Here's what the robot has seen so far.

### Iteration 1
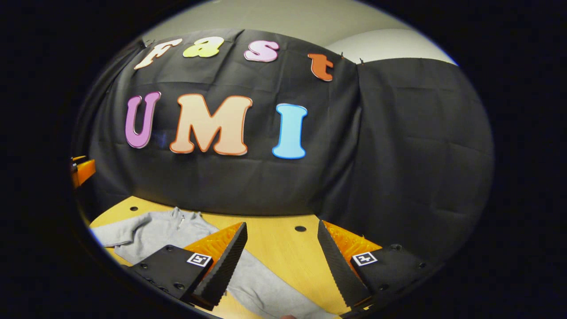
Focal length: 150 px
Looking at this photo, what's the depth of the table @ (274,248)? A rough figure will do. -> The table @ (274,248) sits about 444 millimetres away.
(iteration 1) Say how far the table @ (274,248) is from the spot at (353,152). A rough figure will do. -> Roughly 720 millimetres.

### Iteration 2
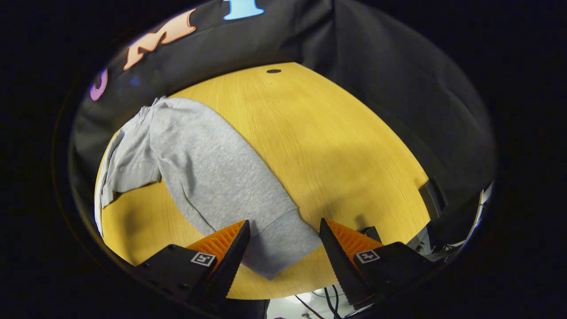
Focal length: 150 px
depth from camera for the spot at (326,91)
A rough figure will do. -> That's 319 millimetres.
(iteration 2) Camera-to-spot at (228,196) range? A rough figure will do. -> It's 173 millimetres away.

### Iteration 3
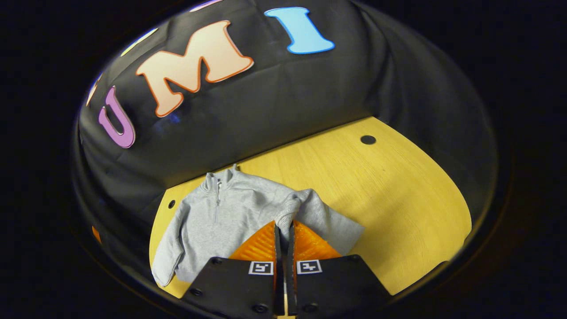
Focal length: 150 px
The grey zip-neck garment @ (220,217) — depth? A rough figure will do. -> 340 millimetres or so.
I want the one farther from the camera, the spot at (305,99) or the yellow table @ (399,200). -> The spot at (305,99) is the more distant one.

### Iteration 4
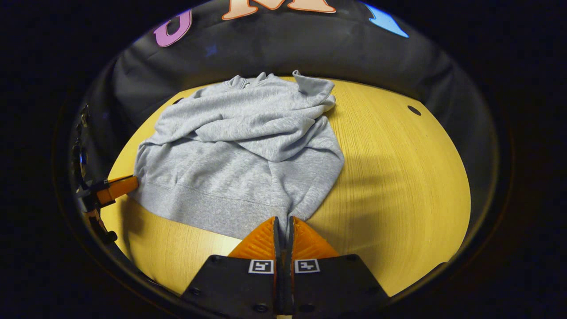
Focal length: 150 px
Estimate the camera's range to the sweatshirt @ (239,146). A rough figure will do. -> 210 millimetres.
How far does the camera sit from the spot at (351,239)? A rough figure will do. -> 131 millimetres, roughly.
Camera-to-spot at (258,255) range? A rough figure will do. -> It's roughly 75 millimetres from the lens.
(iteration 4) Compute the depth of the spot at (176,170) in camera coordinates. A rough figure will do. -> Depth: 189 millimetres.
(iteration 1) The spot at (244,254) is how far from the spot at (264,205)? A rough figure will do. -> About 335 millimetres apart.
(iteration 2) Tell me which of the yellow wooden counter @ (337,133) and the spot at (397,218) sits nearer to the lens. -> The spot at (397,218) is closest.
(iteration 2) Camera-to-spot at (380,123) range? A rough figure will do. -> That's 248 millimetres.
